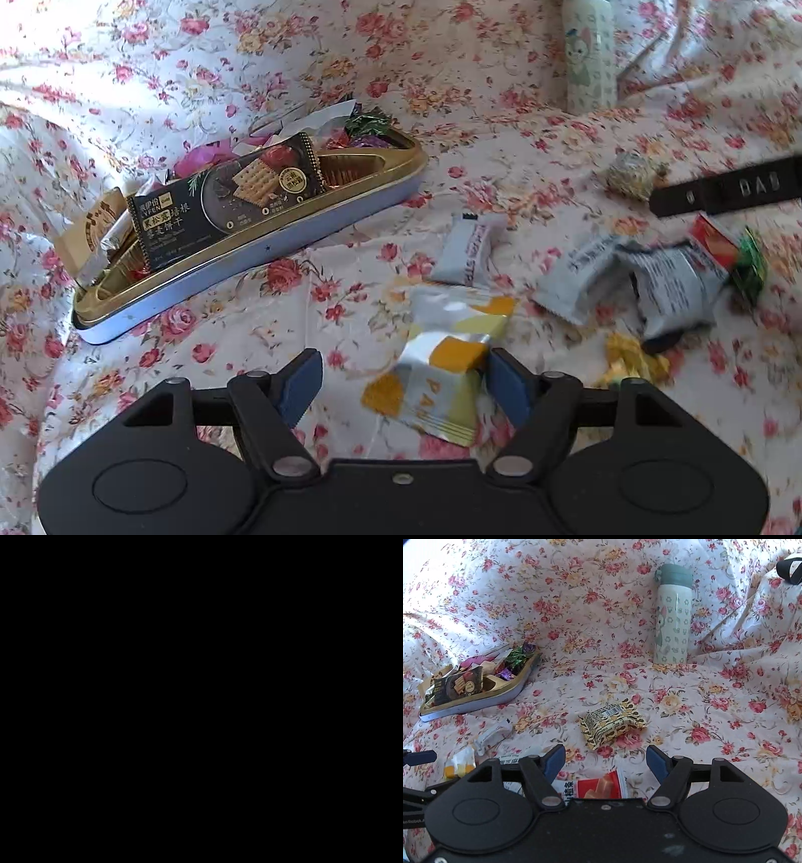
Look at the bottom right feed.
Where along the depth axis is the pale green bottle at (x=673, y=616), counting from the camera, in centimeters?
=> 27
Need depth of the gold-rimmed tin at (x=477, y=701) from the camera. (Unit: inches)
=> 10
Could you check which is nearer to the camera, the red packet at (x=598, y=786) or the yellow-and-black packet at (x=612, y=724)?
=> red packet
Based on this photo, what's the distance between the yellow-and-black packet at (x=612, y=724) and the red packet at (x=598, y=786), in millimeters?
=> 69
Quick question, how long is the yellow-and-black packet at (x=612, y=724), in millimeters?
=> 67
